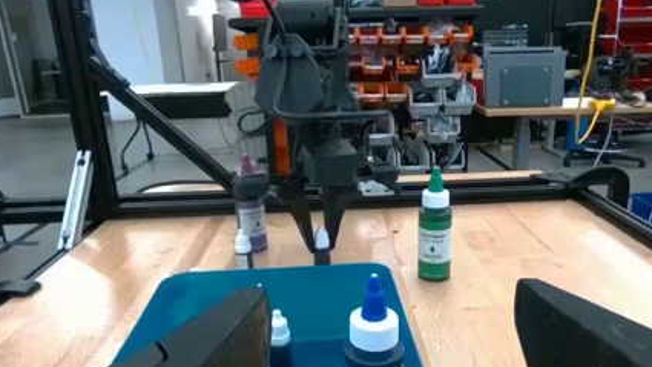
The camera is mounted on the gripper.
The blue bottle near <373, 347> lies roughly 16.8 centimeters from the fingertips.
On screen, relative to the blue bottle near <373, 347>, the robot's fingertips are higher.
